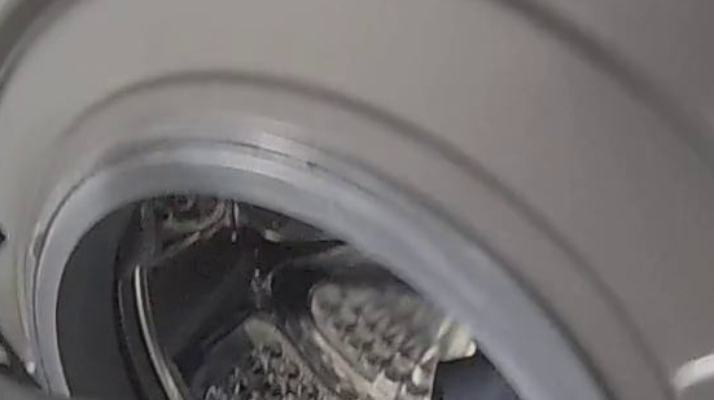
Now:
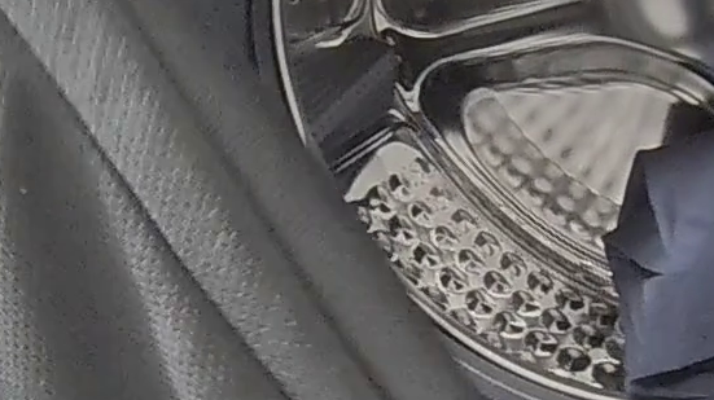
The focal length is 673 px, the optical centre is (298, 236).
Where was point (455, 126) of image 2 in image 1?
[303, 310]
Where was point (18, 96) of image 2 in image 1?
out of view
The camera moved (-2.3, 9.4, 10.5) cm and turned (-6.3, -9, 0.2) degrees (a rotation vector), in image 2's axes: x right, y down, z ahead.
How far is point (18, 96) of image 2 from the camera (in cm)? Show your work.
Match in image 1: out of view, so can't triangulate
Depth by eye ≈ 10.6 cm
